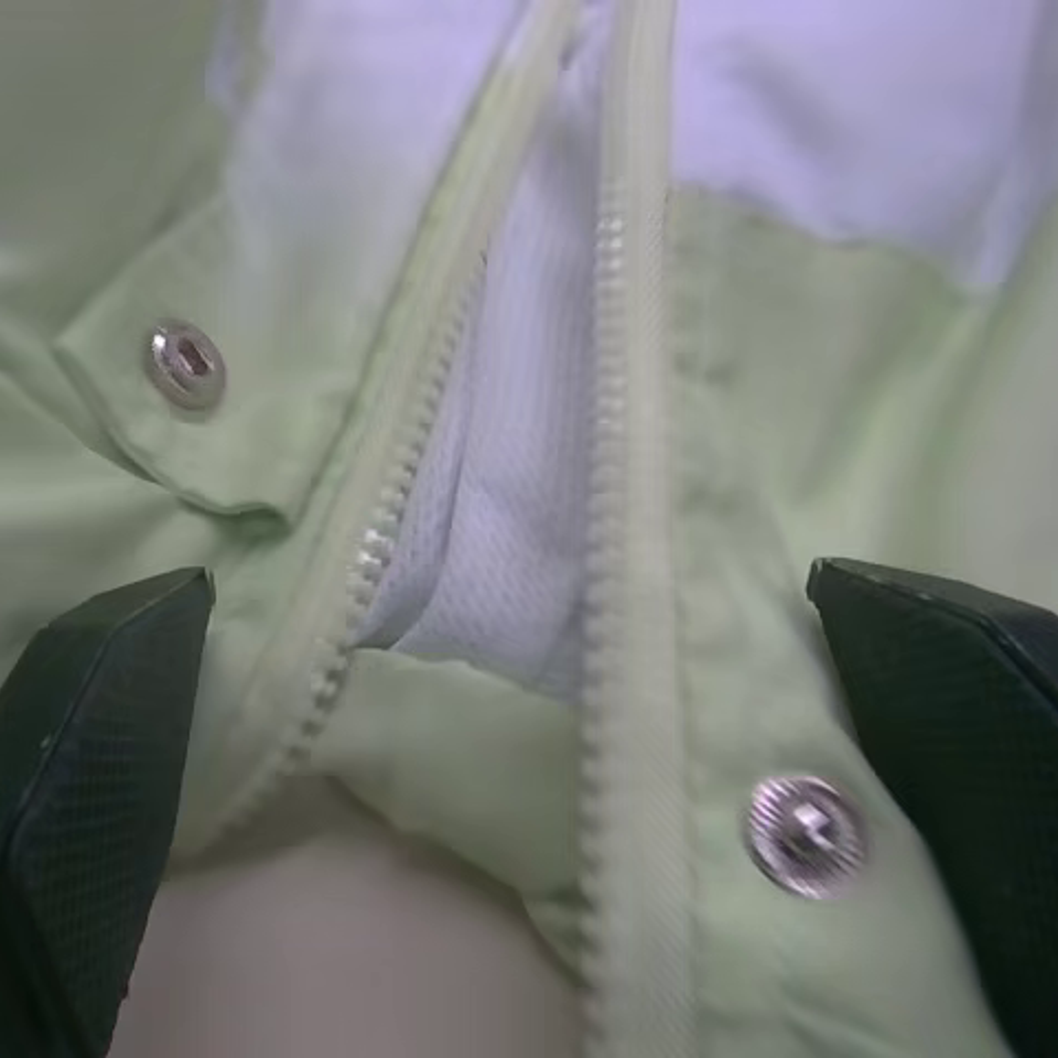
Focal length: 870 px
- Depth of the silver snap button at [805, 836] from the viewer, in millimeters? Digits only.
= 77
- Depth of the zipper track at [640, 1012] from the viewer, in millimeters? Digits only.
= 68
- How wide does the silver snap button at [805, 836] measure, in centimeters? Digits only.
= 1.1
